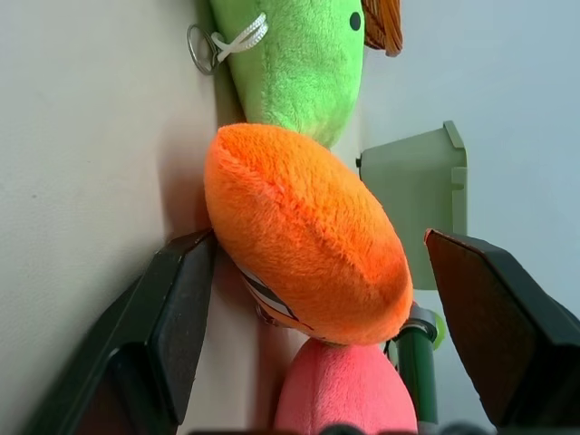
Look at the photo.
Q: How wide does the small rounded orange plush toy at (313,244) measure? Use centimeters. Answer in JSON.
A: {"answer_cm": 4.0}
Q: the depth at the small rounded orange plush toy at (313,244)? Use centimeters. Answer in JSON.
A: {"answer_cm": 8.3}
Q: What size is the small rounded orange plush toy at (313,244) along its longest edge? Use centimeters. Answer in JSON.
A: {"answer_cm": 7.1}
